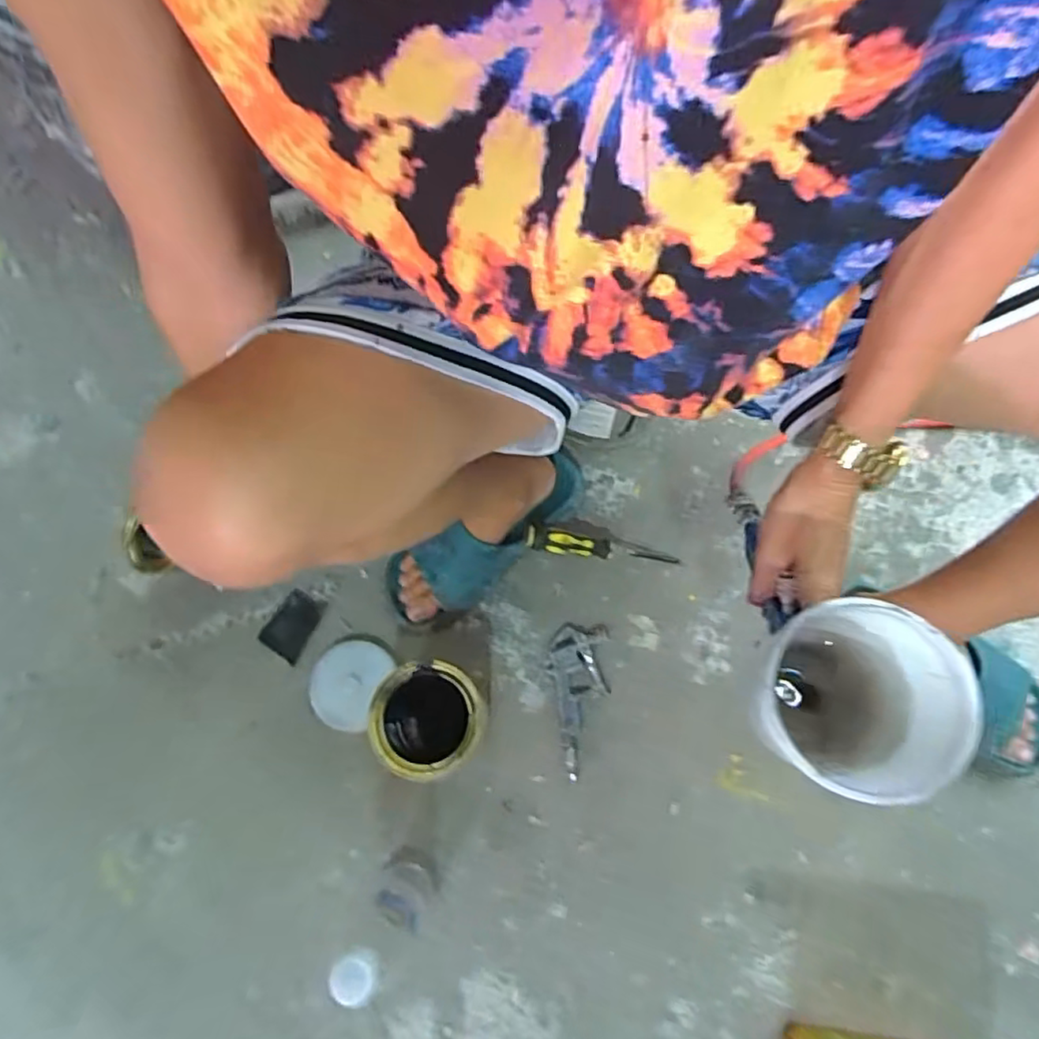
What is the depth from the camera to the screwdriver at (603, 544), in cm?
73.1
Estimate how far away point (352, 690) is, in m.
0.693
